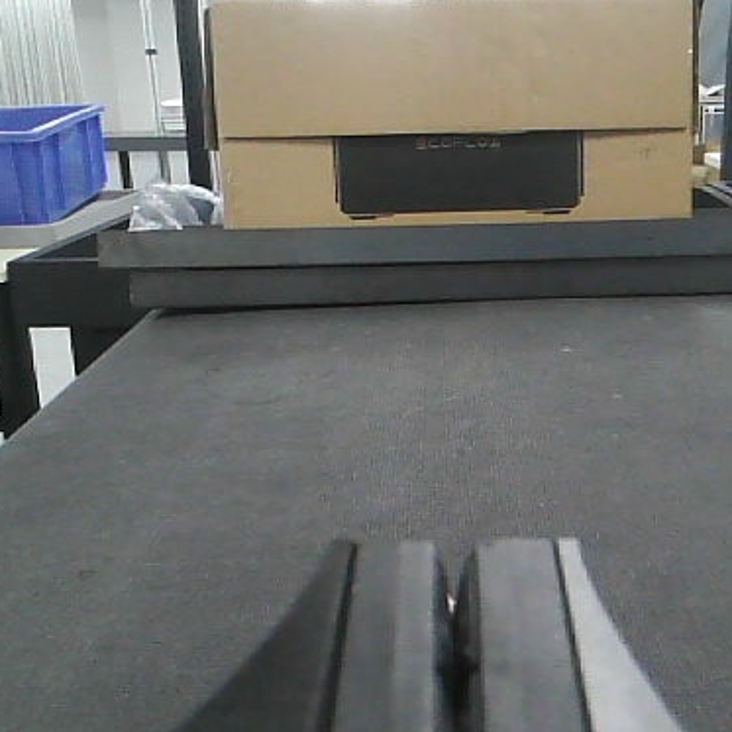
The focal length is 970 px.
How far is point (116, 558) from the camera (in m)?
0.492
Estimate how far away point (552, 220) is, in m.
0.960
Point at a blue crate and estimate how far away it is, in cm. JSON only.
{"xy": [30, 163], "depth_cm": 159.4}
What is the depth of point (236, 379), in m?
0.752
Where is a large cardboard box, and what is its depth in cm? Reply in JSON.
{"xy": [462, 106], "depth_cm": 102.4}
